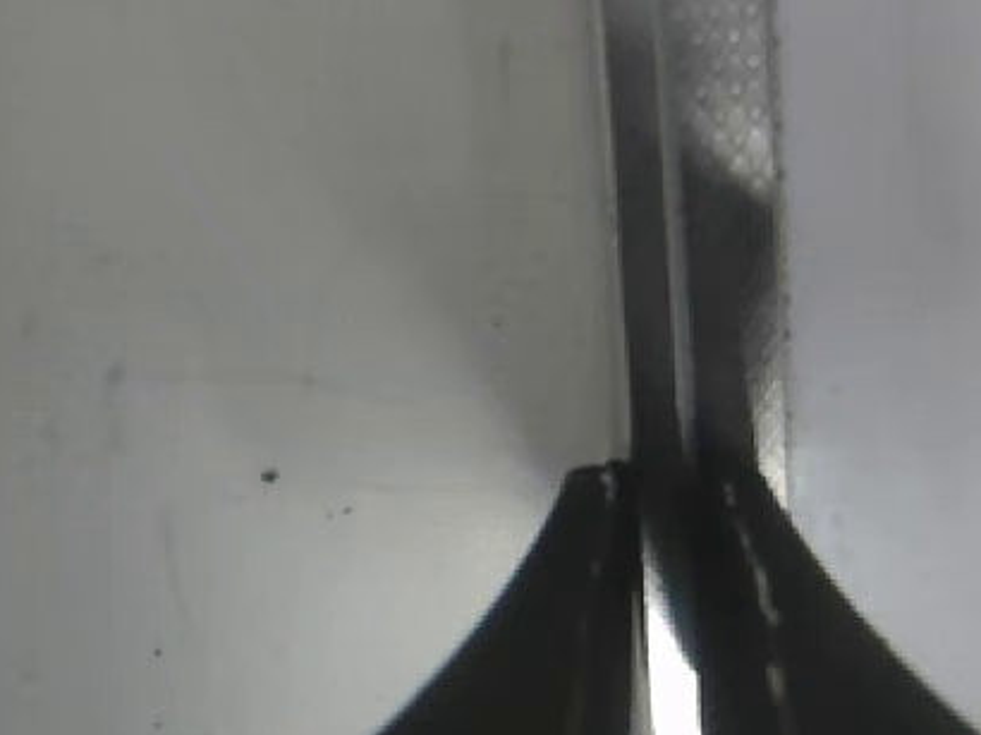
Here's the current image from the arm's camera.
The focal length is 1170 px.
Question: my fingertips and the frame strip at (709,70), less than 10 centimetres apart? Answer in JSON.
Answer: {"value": true}

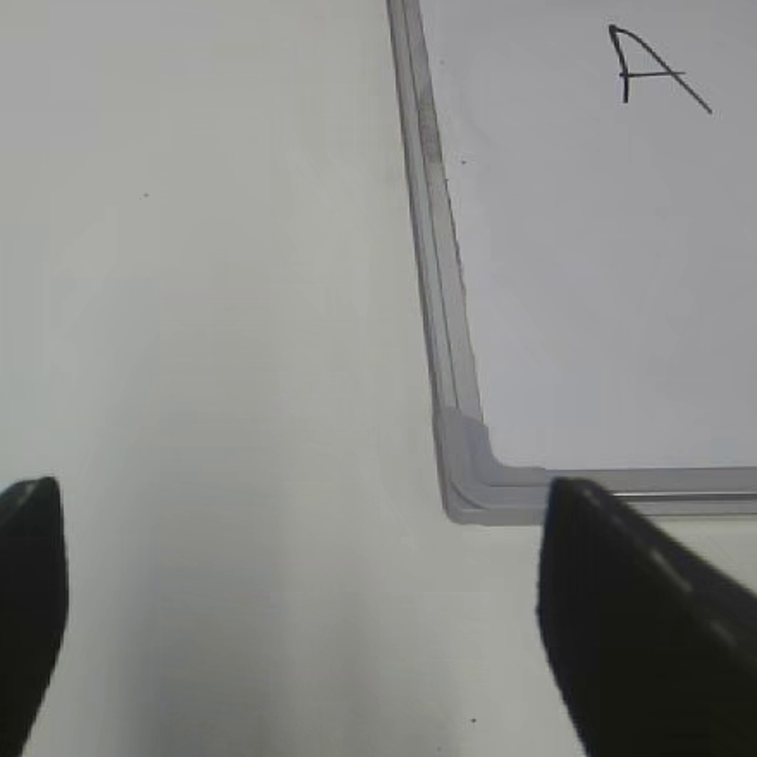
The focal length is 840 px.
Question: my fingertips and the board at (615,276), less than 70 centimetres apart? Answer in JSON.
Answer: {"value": true}

